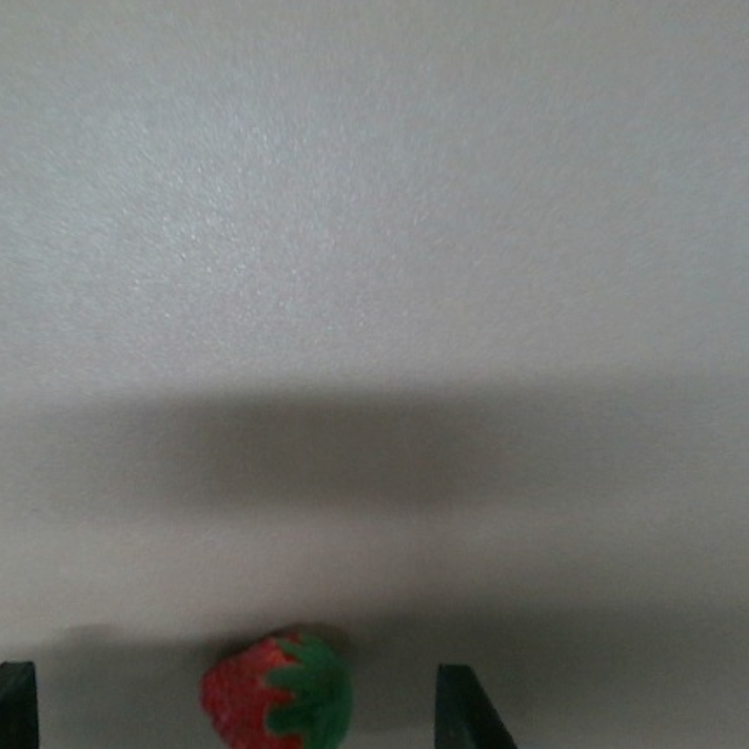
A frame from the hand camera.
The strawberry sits 6.0 inches from the camera.
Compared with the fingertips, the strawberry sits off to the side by 0.4 inches to the right.
